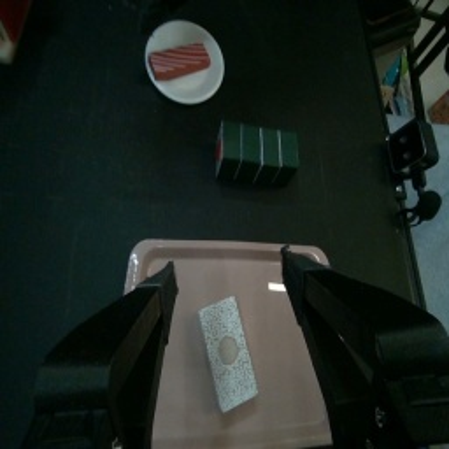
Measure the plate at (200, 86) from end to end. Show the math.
Actual span ≈ 9.4 cm
Opposite edges: (158, 88), (210, 36)
Span in pixels = √((210 - 158)² + (88 - 36)²) = 74 px
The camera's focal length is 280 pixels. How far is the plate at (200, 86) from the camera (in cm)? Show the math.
Distance = focal length · actual span / span in pixels = 280 · 9.4 / 74 = 35.6 cm
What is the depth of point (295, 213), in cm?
32.7
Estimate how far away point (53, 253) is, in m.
0.254
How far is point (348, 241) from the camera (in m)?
0.334
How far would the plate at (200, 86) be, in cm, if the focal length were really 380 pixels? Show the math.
Distance = focal length · actual span / span in pixels = 380 · 9.4 / 74 = 48.3 cm
